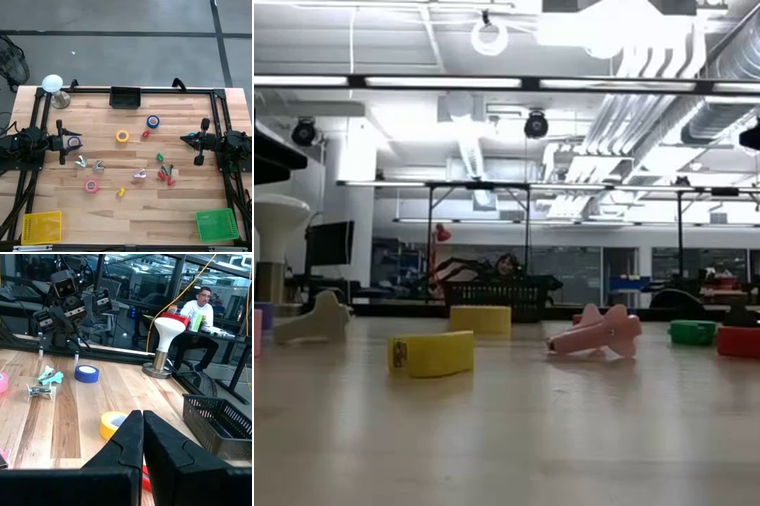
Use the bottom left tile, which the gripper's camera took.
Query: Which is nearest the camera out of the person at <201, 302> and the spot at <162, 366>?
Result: the spot at <162, 366>
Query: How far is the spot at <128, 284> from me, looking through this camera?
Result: about 352.3 cm
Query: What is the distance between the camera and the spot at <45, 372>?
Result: about 52.9 cm
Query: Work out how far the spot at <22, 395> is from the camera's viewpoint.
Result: about 44.9 cm
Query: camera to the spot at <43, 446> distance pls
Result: about 33.3 cm
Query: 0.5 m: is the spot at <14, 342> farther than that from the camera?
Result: yes
